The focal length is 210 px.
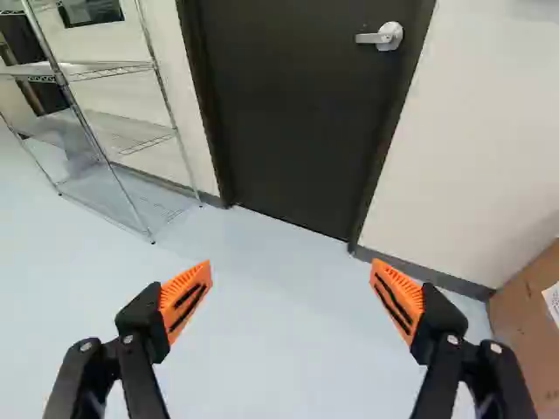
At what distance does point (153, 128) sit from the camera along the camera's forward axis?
4.586 feet

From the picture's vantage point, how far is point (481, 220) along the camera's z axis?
84.0 centimetres

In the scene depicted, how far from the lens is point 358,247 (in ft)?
3.846

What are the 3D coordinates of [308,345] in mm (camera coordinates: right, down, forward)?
(91, 516, 851)

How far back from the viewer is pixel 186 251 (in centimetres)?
120.4

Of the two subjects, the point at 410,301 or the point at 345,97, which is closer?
the point at 410,301

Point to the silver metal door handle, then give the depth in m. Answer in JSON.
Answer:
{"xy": [382, 37], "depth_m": 0.669}

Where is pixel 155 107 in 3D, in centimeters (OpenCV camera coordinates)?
(-82.0, -69.4, 129.8)

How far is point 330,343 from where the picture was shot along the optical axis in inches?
33.86

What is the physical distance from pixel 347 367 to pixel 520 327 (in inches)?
26.49

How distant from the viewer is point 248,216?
1464mm

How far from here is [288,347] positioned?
0.840m

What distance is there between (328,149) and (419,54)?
467 millimetres

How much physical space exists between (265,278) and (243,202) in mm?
658

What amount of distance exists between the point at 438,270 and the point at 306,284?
679 mm

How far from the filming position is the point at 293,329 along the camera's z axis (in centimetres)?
89.5

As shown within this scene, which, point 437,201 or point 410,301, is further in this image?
point 437,201
